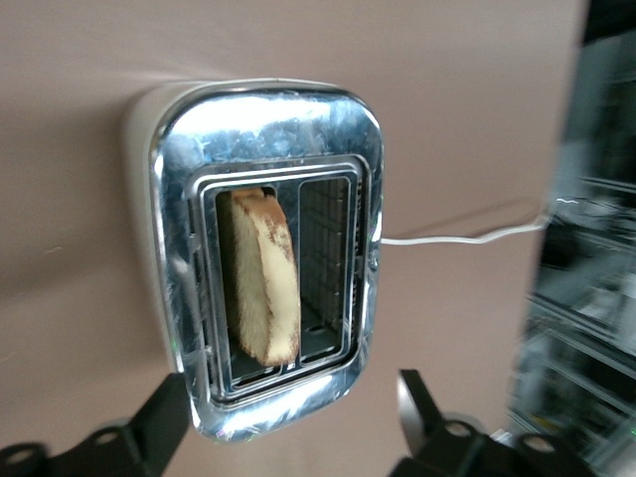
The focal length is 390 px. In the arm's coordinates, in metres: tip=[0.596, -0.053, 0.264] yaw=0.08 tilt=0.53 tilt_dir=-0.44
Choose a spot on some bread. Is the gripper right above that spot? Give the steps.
Bread: pixel (260, 279)
Going straight down, the gripper lands at: (242, 302)
Error right in the image: about 0.007 m
Error up in the image: about 0.021 m
Image right, in the arm's axes = (cos(yaw), sin(yaw)) = (cos(0.08), sin(0.08)) = (0.997, 0.080)
Image up, in the arm's axes = (-sin(yaw), cos(yaw)) = (-0.080, 0.997)
Move = error right * image right + error up * image up = 0.007 * (0.997, 0.080) + 0.021 * (-0.080, 0.997) = (0.005, 0.021) m
Goal = tip + move = (0.596, -0.053) + (0.005, 0.021) = (0.601, -0.032) m
Distance to move = sqrt(0.005^2 + 0.021^2) = 0.022 m
Lined up (within 0.02 m)? 0.022 >= 0.02, so no
